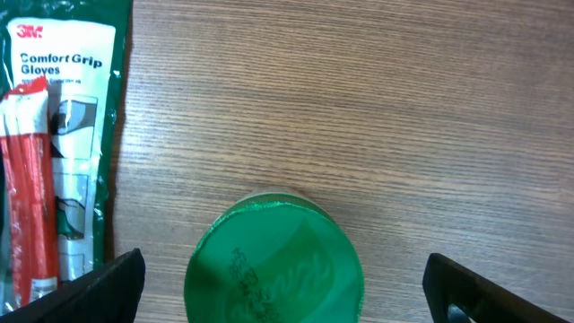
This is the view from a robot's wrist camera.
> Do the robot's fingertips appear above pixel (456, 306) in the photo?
Yes.
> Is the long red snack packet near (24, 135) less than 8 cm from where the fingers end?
no
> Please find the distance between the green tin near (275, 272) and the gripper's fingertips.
Approximately 0.4 cm.
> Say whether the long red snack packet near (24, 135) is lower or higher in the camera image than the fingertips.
Higher.
